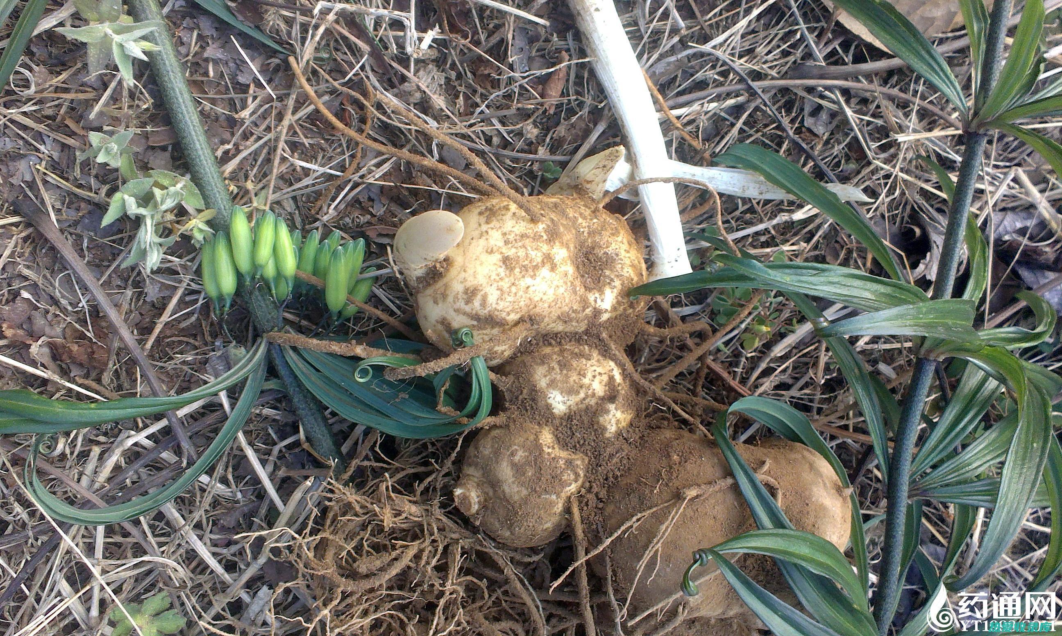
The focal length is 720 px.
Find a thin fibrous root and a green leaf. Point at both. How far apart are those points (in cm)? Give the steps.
Thin fibrous root: pixel (386, 148), depth ≈ 23.9 cm
Green leaf: pixel (793, 284), depth ≈ 22.3 cm
Gap in the image plane ≈ 13.7 cm
Depth gap = 23.9 - 22.3 = 1.6 cm
Straight-line distance = √(gap in the image plane² + depth gap²) = √(13.7² + 1.6²) = 13.8 cm
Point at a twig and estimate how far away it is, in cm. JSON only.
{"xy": [105, 307], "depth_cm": 25.1}
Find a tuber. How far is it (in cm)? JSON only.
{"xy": [517, 270], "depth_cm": 24.4}
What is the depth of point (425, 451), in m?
0.278
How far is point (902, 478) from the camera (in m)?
0.250
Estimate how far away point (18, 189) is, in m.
0.245
